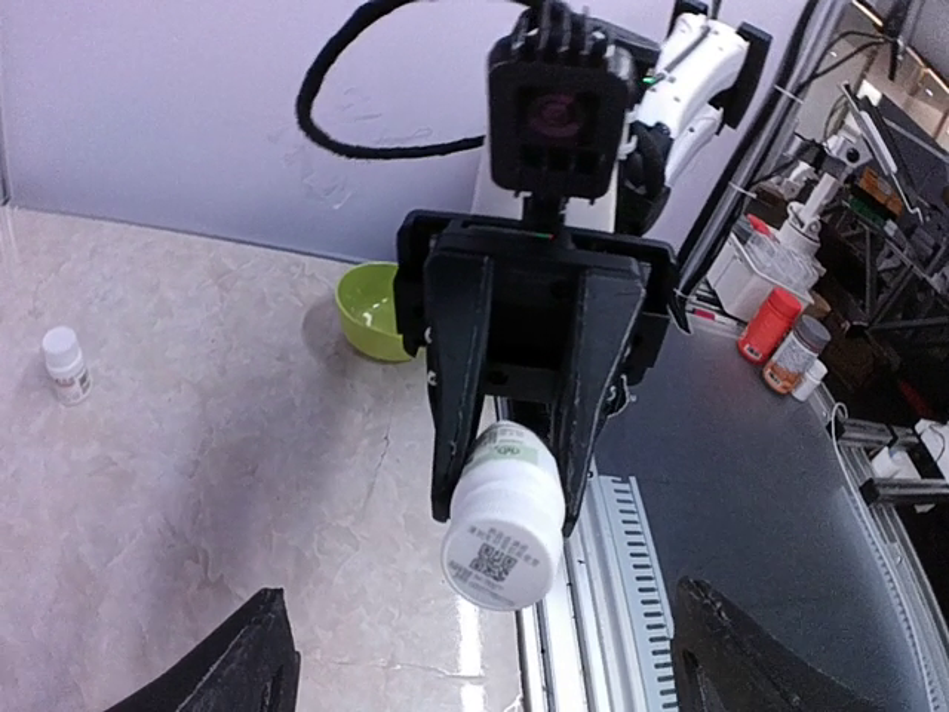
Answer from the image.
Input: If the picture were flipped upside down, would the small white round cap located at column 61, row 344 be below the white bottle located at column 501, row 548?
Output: yes
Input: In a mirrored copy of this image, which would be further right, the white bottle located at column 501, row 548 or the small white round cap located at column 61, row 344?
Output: the small white round cap
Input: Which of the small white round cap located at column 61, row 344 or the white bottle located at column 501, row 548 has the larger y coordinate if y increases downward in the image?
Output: the white bottle
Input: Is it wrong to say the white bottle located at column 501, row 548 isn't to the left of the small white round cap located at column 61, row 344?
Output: no
